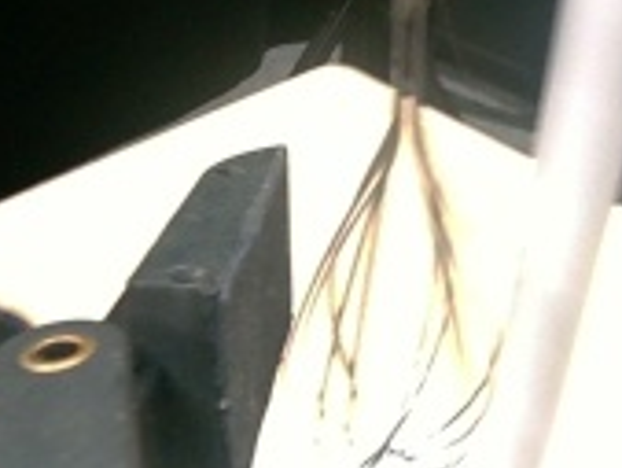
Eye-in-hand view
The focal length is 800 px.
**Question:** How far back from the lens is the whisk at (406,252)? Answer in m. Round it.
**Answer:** About 0.51 m.

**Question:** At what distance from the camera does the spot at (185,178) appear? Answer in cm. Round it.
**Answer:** About 58 cm.

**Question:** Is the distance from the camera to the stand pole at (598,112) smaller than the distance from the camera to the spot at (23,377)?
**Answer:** No.

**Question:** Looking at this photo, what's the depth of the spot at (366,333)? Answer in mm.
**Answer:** About 457 mm.

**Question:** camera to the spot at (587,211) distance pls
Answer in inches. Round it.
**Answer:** About 6 in.

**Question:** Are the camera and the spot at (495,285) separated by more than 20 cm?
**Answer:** Yes.

